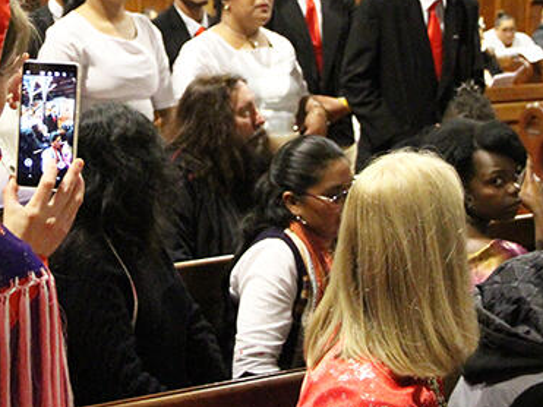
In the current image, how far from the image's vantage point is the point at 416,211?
6.14 ft

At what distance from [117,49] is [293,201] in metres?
1.55

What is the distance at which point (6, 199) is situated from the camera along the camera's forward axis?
1631mm

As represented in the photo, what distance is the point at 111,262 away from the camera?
2.31 meters

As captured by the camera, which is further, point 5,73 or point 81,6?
point 81,6

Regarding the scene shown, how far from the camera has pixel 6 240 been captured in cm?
126

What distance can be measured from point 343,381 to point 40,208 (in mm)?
577

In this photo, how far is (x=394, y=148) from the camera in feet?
14.0

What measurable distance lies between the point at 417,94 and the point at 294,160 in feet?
6.40

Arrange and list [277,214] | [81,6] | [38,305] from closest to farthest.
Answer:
[38,305], [277,214], [81,6]

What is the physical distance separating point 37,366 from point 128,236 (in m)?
1.05

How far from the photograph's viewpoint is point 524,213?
166 inches

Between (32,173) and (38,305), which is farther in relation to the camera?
(32,173)

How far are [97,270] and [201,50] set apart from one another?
219 centimetres

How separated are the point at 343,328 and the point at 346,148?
355 centimetres

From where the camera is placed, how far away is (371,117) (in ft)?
15.0

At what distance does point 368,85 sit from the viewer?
459 centimetres

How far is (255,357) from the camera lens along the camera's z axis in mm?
2534

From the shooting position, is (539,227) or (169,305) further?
(539,227)

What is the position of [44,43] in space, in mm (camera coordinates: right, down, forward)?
(-781, -552, 4067)

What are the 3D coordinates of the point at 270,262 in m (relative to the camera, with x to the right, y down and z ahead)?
(0.00, 0.13, 2.57)

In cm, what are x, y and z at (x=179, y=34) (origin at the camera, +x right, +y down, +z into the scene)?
(-41, -76, 531)

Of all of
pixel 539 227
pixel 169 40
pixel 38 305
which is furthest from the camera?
pixel 169 40
